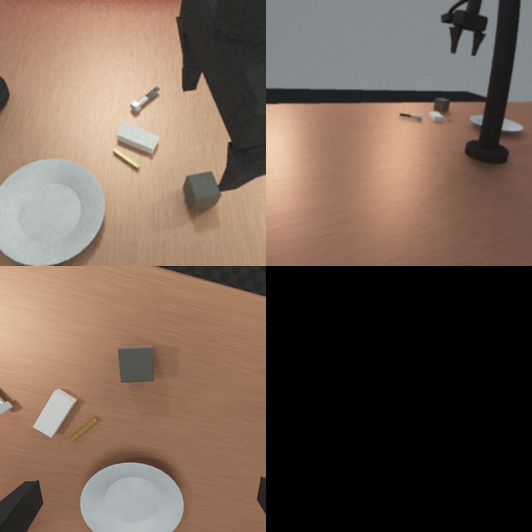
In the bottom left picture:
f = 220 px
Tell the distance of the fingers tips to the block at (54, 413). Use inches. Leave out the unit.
8.6
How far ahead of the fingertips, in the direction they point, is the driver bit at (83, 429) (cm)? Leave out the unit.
18.3
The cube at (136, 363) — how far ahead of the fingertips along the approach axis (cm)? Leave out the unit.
15.3
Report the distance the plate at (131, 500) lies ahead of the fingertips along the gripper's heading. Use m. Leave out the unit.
0.182
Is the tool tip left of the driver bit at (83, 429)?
nope
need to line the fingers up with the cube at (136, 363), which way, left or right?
left
